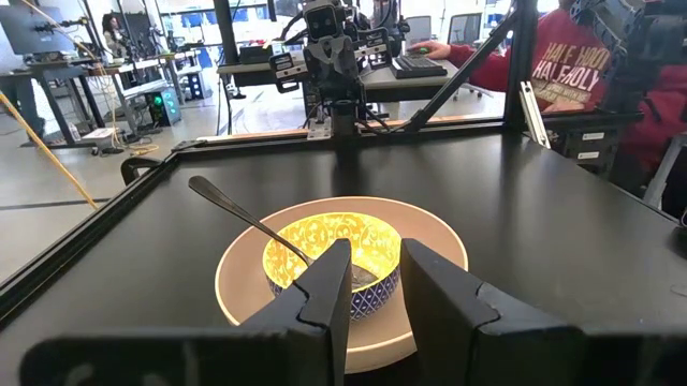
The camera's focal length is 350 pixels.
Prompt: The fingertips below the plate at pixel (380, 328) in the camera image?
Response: no

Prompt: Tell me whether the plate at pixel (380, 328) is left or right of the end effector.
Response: right

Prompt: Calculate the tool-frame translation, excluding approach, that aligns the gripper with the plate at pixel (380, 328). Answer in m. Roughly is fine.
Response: right: 0.02 meters, down: 0.14 meters

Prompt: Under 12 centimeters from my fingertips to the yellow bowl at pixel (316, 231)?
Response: no

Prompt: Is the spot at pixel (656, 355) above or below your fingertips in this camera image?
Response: below

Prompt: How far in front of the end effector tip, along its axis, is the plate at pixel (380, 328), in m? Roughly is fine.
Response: ~0.13 meters

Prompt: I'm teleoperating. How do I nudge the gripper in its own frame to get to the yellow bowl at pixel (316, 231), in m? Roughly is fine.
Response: left: 0.04 meters, down: 0.09 meters, forward: 0.21 meters

